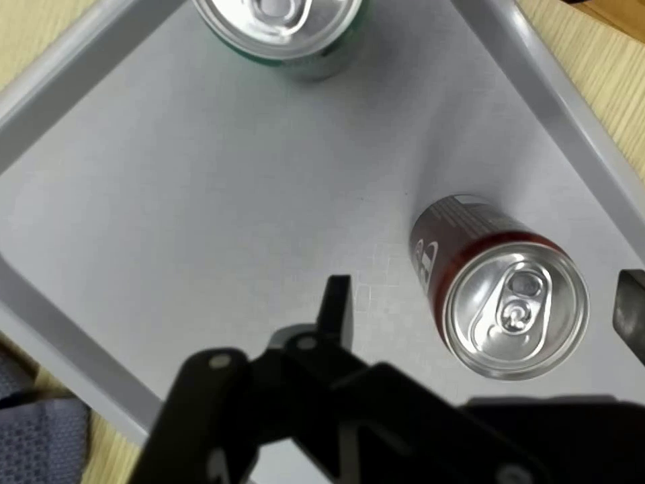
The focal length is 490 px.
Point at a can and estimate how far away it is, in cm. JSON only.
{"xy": [502, 283], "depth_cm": 17.4}
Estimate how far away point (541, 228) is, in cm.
27.8
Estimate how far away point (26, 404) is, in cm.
26.6
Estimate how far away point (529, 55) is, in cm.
24.3
